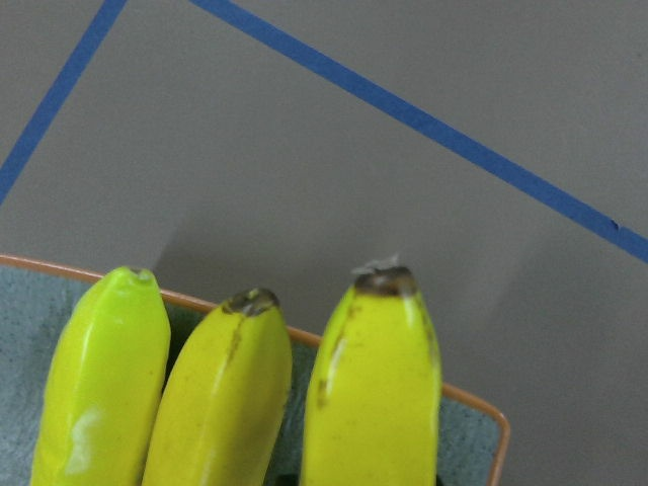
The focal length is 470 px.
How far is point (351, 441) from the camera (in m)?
0.108
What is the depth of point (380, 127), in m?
0.231
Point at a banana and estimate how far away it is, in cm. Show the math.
Position in the image: (108, 361)
Edge pixels: (50, 371), (161, 390)
Apparent size = √((161 − 50)² + (390 − 371)²) = 113 px
Physical size ≈ 3.5 cm
Depth = focal length × physical size ÷ apparent size = 470 × 3.5 ÷ 113 = 14.6 cm
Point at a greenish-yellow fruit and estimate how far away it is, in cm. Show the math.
Position in the image: (228, 387)
Edge pixels: (169, 378), (283, 409)
Apparent size = √((283 − 169)² + (409 − 378)²) = 118 px
Physical size ≈ 3.7 cm
Depth = focal length × physical size ÷ apparent size = 470 × 3.7 ÷ 118 = 14.7 cm
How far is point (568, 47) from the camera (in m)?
0.230
